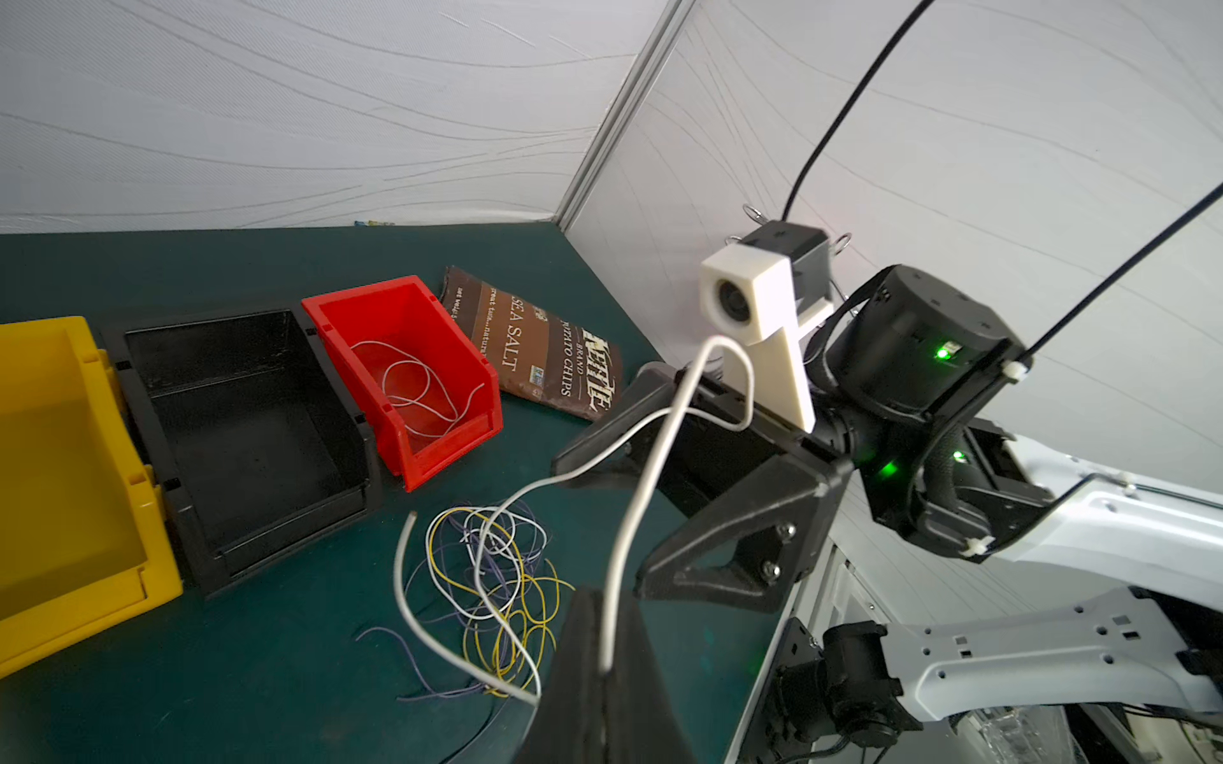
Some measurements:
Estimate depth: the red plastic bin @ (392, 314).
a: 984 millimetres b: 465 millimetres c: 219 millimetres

b

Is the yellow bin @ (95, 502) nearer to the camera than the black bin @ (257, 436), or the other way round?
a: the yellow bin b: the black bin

a

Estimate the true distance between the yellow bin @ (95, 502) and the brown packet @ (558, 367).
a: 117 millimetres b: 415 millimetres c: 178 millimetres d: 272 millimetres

b

